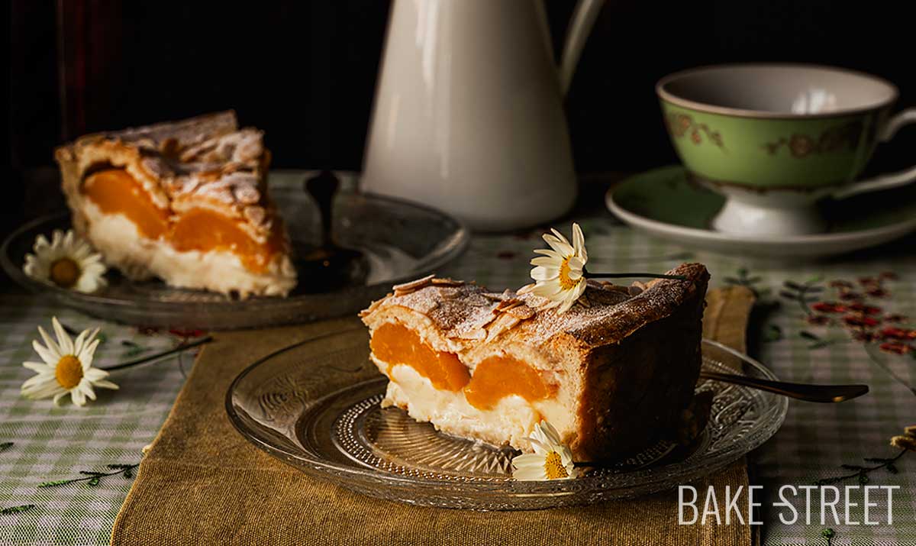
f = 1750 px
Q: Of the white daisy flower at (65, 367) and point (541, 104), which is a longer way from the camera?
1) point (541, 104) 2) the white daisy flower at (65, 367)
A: 1
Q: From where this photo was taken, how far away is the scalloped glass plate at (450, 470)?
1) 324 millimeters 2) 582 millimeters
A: 2
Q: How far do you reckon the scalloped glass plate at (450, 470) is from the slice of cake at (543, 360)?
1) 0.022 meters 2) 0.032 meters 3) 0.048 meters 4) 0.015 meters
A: 3
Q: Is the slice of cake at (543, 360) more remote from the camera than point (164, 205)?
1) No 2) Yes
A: 1
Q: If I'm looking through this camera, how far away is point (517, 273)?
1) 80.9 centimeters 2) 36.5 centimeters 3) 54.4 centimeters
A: 1
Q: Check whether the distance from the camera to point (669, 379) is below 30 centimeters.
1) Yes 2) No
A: 2
